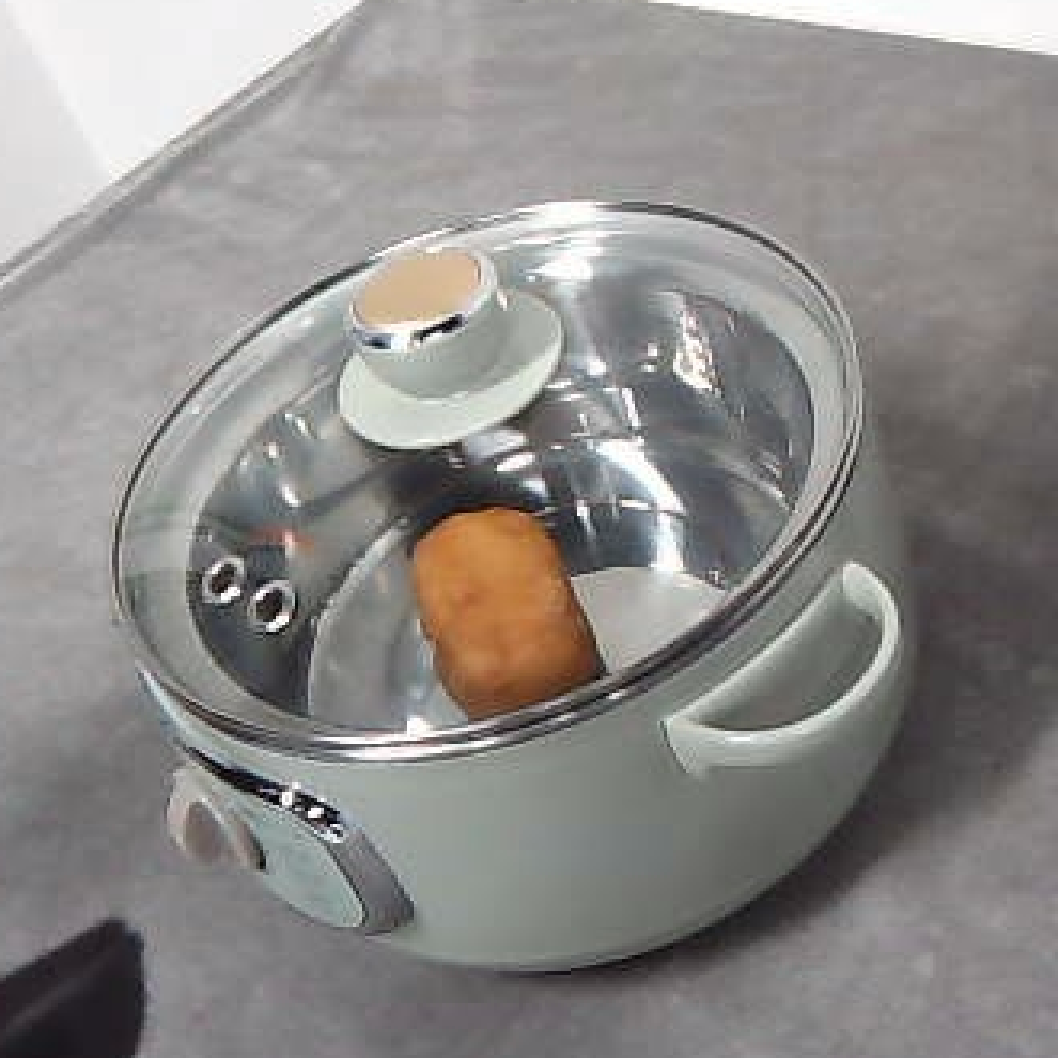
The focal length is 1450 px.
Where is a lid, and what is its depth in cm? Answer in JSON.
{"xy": [681, 434], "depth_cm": 53.0}
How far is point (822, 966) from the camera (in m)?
0.454
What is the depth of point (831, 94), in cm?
80.1
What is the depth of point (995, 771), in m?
0.489
